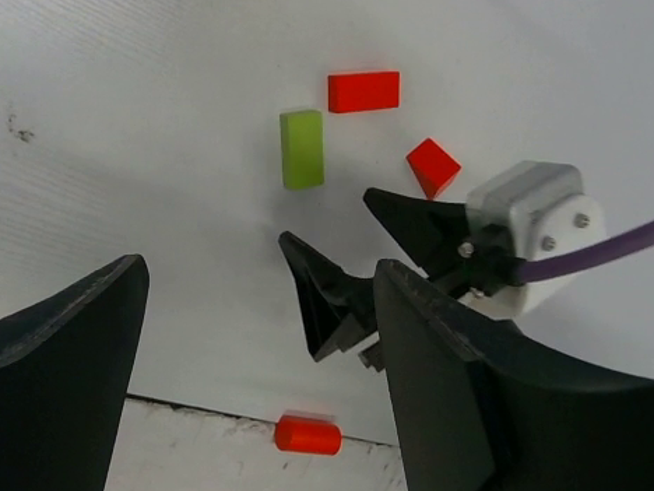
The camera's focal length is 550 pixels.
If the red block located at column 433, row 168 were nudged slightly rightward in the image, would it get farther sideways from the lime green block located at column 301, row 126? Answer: Yes
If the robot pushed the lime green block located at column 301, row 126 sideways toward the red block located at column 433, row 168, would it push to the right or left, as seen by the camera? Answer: Right
